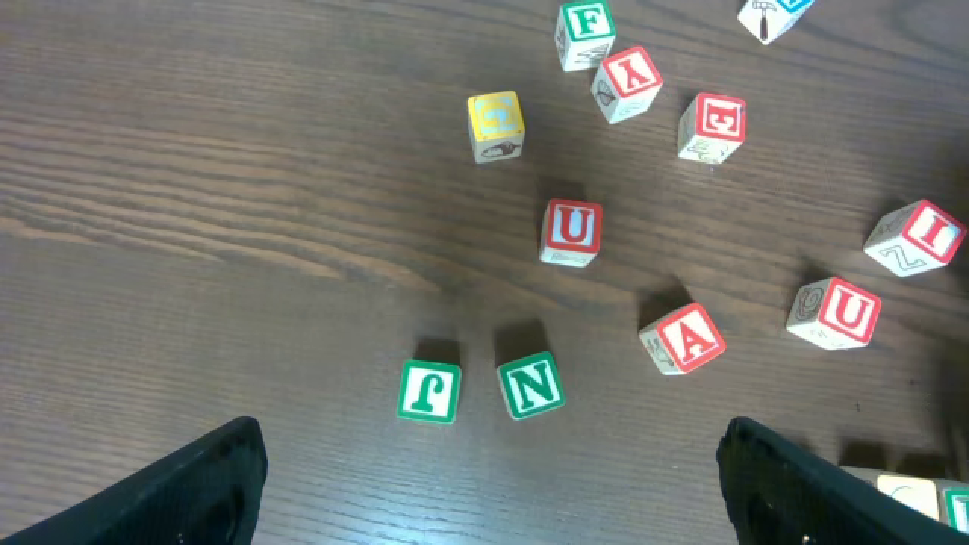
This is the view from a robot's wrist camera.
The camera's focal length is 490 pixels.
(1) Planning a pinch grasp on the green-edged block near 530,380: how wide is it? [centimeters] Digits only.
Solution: 3
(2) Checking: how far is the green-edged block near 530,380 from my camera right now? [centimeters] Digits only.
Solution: 26
